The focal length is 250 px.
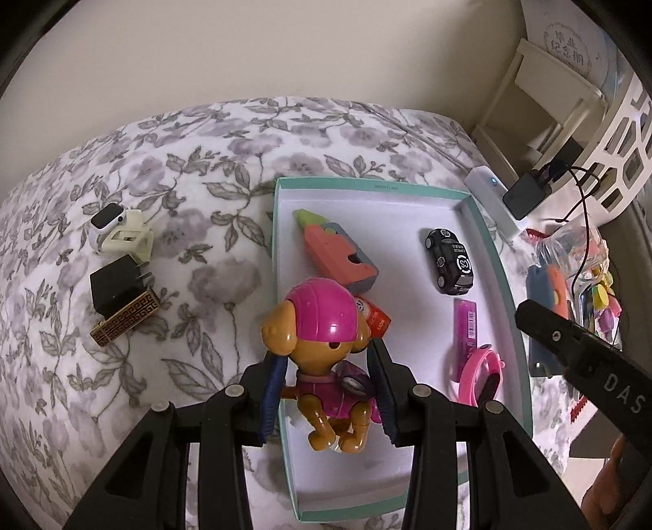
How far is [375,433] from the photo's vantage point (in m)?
0.170

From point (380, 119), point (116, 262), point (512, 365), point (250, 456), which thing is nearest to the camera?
point (250, 456)

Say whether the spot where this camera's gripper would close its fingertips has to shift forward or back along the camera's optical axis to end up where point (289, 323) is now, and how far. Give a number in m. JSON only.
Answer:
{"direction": "back", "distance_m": 0.037}

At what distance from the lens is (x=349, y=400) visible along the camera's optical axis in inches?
3.65

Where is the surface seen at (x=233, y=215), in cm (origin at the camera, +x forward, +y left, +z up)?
(23.8, 9.3, 6.5)

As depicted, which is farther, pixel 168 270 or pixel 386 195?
pixel 386 195

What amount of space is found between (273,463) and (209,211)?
0.243 meters

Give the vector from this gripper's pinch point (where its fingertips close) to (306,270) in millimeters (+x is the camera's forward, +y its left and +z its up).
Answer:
(90, 16, 44)

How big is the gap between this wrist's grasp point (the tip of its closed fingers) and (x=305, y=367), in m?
0.035

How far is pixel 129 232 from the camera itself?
190 mm

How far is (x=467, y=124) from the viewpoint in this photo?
438mm

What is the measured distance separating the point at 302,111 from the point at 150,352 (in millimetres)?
388

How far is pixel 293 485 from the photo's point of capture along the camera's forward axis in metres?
0.135

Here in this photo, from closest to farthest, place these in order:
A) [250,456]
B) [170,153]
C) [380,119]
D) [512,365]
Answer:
[250,456] < [512,365] < [170,153] < [380,119]

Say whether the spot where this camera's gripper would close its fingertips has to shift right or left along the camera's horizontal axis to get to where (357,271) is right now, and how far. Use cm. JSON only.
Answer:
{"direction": "right", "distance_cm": 2.4}

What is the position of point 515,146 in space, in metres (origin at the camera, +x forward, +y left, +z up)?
(0.475, -0.536, 0.375)

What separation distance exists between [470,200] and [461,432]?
0.920ft

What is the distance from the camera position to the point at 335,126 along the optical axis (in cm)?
31.8

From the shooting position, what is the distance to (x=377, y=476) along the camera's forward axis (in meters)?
0.154

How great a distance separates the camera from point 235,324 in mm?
196

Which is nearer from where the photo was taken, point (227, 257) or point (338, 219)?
point (227, 257)

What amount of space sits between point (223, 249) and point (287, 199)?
0.271ft

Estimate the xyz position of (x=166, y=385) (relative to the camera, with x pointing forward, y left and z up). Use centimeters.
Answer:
(16.5, 13.2, -8.7)

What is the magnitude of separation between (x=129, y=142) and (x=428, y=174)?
1.591 feet

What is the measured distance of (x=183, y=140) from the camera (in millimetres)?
279

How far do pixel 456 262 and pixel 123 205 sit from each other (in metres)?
0.380

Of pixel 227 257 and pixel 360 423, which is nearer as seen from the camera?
pixel 360 423
